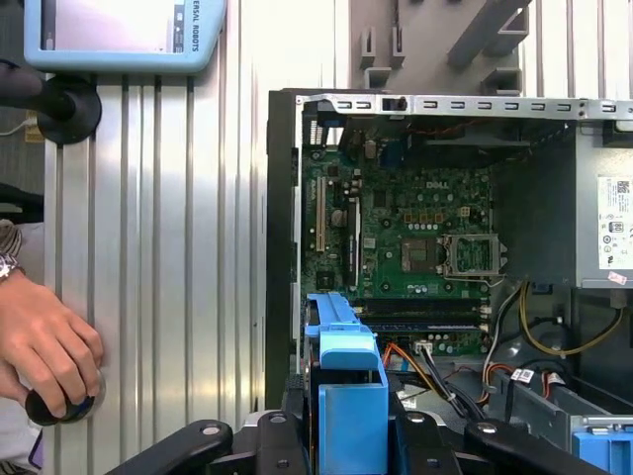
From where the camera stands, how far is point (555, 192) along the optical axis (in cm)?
35.5

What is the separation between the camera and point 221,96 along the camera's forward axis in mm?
485

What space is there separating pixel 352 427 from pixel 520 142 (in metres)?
0.300

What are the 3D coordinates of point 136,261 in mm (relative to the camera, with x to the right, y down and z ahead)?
(-217, 24, 478)

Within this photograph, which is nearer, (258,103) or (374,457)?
(374,457)

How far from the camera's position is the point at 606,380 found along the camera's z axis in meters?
0.407

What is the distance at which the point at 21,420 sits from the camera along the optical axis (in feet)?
2.073

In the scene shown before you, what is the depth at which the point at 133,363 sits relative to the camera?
47.6cm

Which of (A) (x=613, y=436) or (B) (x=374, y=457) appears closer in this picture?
(B) (x=374, y=457)

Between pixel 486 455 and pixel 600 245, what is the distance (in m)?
0.300

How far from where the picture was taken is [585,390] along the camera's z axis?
0.400 m

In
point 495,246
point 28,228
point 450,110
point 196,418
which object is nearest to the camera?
point 450,110

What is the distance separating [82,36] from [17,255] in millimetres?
403

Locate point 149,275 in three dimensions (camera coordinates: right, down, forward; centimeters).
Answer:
(-20.1, 4.1, 47.8)

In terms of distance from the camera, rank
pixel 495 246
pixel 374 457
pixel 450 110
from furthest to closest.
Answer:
pixel 495 246 → pixel 450 110 → pixel 374 457

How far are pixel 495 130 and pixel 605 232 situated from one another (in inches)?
4.98

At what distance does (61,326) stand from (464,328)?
457 millimetres

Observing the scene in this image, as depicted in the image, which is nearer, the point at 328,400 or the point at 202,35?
the point at 328,400

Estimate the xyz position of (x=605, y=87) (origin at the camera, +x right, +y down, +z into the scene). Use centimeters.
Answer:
(37.1, -19.6, 49.3)

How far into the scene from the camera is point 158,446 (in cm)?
9.7

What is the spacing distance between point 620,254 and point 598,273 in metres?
0.025

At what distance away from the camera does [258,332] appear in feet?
1.572

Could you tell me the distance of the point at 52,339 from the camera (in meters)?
0.416
